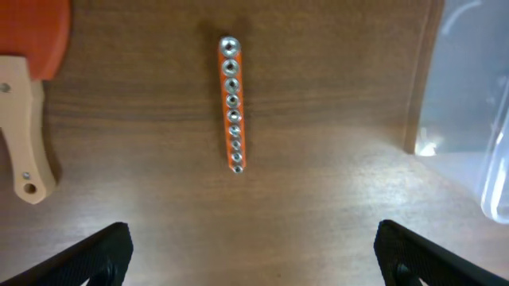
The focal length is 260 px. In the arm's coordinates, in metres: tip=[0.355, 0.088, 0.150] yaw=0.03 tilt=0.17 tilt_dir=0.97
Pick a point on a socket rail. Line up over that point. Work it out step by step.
Socket rail: pixel (231, 103)
Spot straight below the gripper: (237, 131)
Offset right in the picture ≈ -0.005 m
Offset up in the picture ≈ 0.025 m
Picture right, in the arm's axes = (cos(yaw), sin(yaw)) = (cos(0.03), sin(0.03)) = (1.000, 0.030)
Picture up, in the arm's axes = (-sin(yaw), cos(yaw)) = (-0.030, 1.000)
Move = offset right · picture right + offset up · picture up = -0.005 · (1.000, 0.030) + 0.025 · (-0.030, 1.000) = (-0.006, 0.025) m
Goal = tip + move = (0.355, 0.088) + (-0.006, 0.025) = (0.349, 0.113) m
Length of the move = √((-0.006)² + 0.025²) = 0.026 m
Already lined up (within 0.02 m)? 0.026 ≥ 0.02, so no
